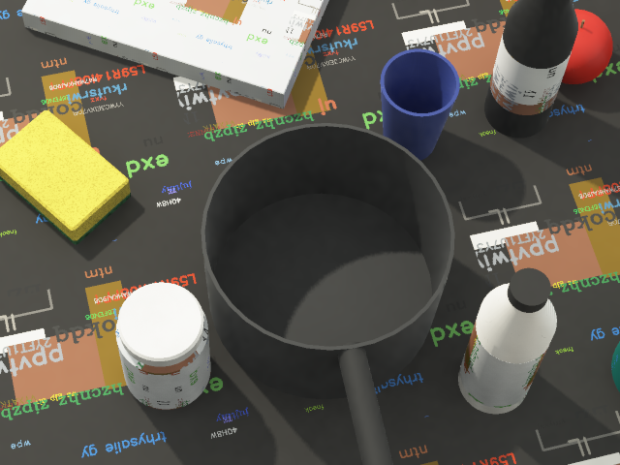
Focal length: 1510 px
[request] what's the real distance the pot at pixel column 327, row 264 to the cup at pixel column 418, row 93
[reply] I get 18 cm.
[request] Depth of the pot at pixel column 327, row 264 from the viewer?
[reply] Somewhere near 130 cm.
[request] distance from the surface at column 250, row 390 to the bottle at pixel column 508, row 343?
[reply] ~24 cm
